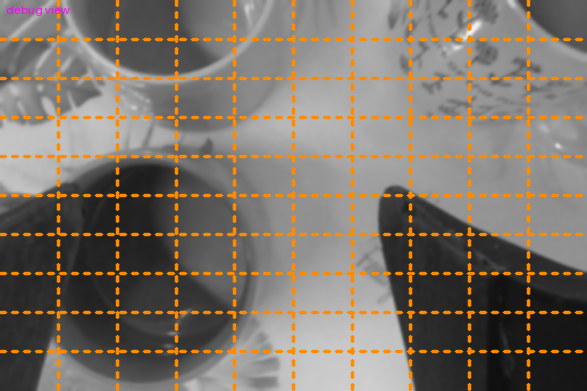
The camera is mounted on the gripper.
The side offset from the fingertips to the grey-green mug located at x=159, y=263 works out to 4.3 cm left.
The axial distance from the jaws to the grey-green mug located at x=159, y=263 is 3.9 cm.
